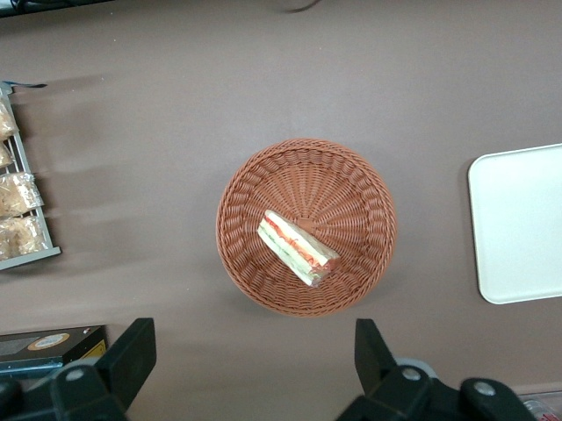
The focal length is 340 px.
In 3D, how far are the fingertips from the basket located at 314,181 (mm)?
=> 445
